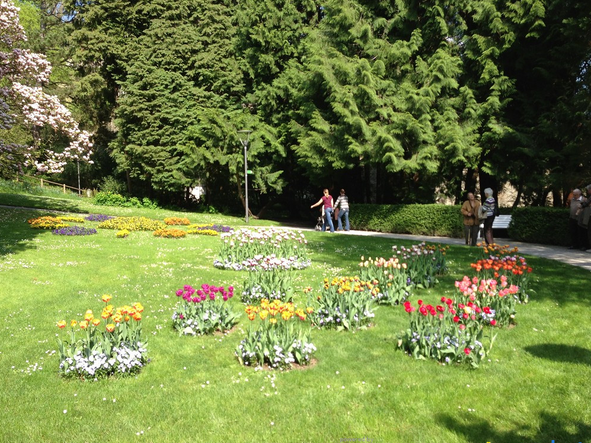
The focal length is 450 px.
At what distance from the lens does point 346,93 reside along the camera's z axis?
19.2 metres

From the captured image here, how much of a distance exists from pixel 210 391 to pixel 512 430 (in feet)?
9.21

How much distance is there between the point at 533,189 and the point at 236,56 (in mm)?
18728

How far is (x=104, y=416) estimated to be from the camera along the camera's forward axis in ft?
13.3

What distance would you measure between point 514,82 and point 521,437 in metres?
18.7

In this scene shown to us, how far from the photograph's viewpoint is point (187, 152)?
1024 inches

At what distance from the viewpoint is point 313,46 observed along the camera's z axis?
21.4m

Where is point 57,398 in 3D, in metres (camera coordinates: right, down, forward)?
(-2.33, 1.74, 4.37)

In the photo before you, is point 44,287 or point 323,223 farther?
point 323,223

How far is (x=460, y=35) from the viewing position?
20.4 m

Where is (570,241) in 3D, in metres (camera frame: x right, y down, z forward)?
(8.94, 0.65, 14.47)

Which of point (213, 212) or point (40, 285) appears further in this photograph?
point (213, 212)

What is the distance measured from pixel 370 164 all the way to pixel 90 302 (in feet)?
51.0

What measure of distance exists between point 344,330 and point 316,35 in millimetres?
19182

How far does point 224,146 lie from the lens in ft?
82.5

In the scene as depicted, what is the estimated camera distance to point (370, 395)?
14.4ft

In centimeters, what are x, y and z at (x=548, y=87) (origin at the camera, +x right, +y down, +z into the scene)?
(1102, -582, 1946)

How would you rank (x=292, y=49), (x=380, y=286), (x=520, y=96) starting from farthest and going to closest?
(x=292, y=49), (x=520, y=96), (x=380, y=286)

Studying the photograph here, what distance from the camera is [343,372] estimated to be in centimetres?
489

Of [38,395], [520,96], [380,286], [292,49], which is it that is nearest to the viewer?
[38,395]

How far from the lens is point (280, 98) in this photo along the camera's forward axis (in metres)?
25.8

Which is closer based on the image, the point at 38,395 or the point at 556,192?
the point at 38,395

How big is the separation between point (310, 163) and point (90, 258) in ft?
38.6
